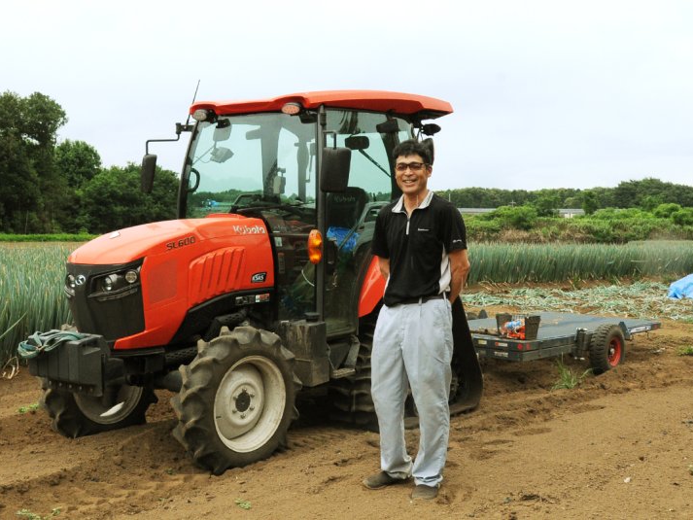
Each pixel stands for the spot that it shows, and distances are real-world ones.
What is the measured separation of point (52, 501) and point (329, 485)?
1.54 metres

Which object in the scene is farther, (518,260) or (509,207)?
(509,207)

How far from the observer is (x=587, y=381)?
7.35m

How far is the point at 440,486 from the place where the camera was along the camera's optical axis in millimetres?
4466

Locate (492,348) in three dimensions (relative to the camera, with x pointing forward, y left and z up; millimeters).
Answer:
(6949, -1282, -777)

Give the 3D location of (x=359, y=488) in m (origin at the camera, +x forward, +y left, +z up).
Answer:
(4.48, -0.07, -1.29)

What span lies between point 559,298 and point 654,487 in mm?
10632

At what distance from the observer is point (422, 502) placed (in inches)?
167

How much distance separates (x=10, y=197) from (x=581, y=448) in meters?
41.3

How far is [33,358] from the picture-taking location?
4955mm

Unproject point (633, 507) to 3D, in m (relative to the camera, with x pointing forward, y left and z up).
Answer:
(4.05, -1.47, -1.27)

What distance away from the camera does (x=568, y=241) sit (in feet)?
85.5

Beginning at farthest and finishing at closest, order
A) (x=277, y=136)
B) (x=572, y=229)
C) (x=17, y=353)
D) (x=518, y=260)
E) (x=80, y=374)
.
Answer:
(x=572, y=229) → (x=518, y=260) → (x=17, y=353) → (x=277, y=136) → (x=80, y=374)

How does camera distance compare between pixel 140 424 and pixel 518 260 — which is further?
pixel 518 260

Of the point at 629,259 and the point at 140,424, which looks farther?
the point at 629,259

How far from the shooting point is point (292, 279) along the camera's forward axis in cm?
557

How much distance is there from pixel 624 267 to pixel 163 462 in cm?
1601

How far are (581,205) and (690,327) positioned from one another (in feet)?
98.8

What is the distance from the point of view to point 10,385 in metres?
7.40

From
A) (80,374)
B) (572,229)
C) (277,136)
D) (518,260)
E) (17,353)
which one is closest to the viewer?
(80,374)

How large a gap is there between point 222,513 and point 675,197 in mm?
43839

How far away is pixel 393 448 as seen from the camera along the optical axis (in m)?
4.47

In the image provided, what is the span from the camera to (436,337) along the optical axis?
4.26 meters
